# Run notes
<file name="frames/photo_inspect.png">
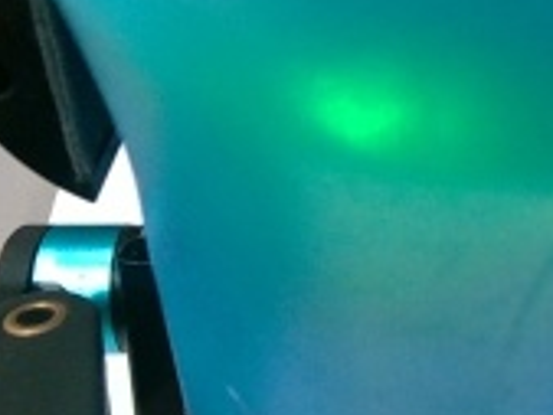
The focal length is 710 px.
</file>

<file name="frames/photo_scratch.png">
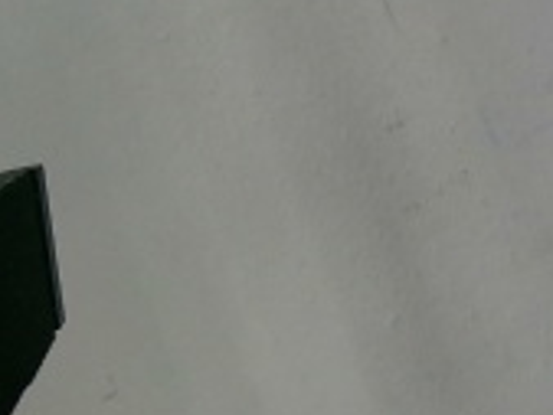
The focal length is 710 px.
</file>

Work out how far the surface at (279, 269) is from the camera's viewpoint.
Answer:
23.7 centimetres
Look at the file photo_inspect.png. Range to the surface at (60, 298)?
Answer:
7.3 centimetres
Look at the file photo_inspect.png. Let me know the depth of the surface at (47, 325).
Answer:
7.0 centimetres
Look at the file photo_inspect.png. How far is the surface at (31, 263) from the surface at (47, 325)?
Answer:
1.9 centimetres
